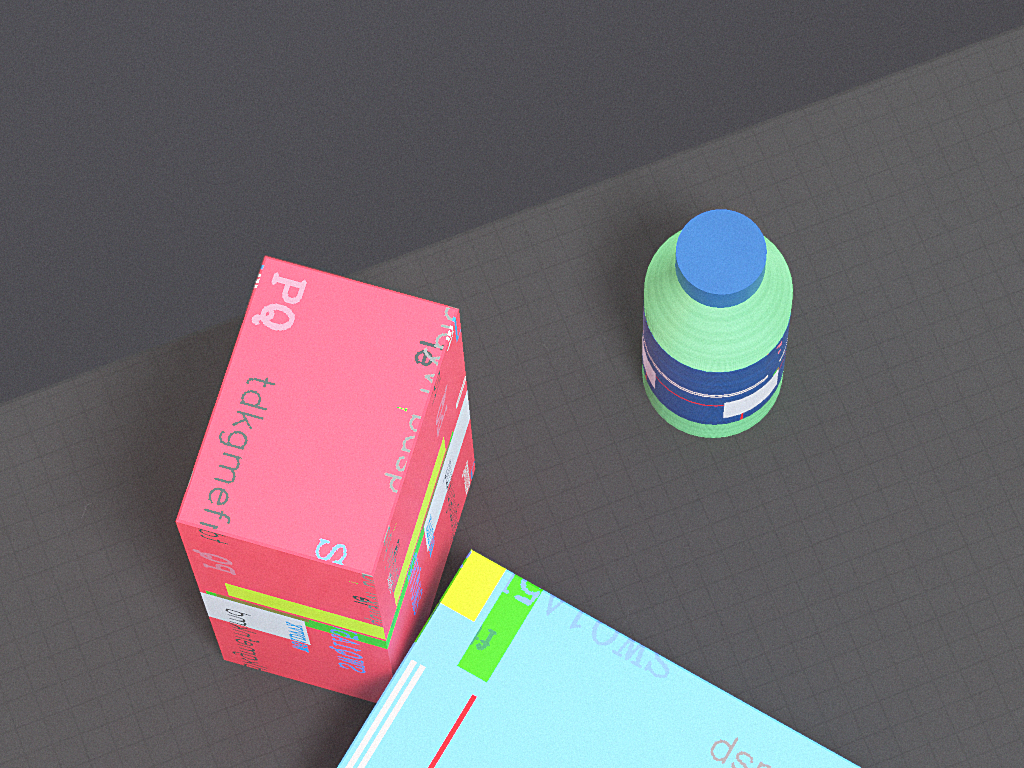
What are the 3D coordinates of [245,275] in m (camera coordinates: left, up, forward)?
(0.144, 0.059, 2.179)

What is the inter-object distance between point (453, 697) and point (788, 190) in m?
0.244

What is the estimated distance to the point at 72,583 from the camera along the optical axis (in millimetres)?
1417

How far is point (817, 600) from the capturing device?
4.623 ft

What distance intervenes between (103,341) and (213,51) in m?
0.178

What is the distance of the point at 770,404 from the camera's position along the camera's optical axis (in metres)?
1.426

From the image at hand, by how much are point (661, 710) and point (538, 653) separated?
4.5cm

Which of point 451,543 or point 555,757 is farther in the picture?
point 451,543

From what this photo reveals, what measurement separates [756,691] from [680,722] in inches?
2.85

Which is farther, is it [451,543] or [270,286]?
[451,543]

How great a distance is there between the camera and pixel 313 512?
1.248m

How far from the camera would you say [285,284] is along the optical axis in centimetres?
127.3

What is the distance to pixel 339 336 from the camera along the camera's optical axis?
1.267 m

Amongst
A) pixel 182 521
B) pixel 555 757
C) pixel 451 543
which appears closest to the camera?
pixel 182 521

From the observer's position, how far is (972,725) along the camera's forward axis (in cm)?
139.3

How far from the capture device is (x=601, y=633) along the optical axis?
1344 mm

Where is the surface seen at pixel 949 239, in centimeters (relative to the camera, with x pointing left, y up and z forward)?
(-15.8, 5.2, 145.2)
